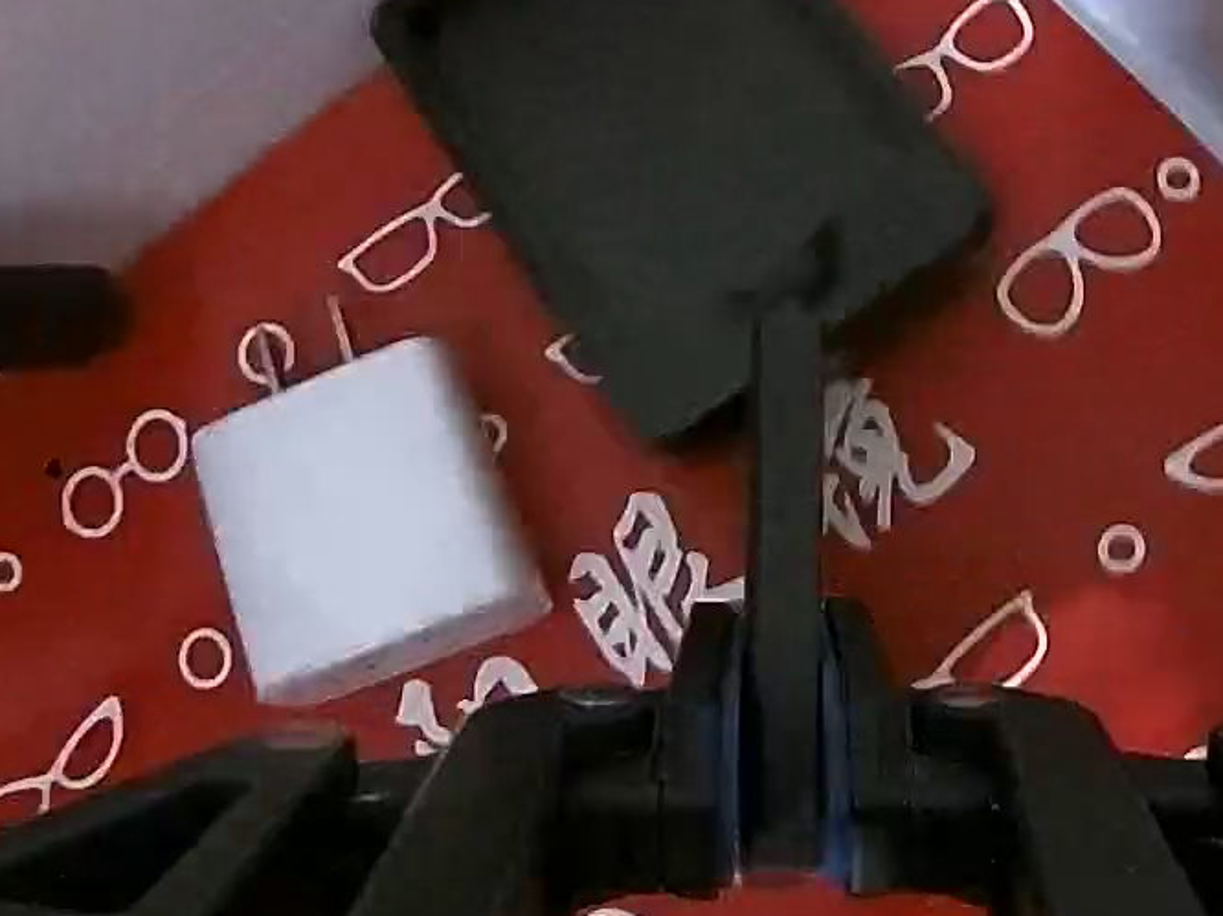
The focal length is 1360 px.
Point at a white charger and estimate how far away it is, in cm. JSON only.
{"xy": [362, 527], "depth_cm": 19.0}
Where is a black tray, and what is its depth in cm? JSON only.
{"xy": [627, 63], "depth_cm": 20.9}
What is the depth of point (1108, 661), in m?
0.18
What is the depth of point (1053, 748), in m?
0.09
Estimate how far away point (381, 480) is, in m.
0.19
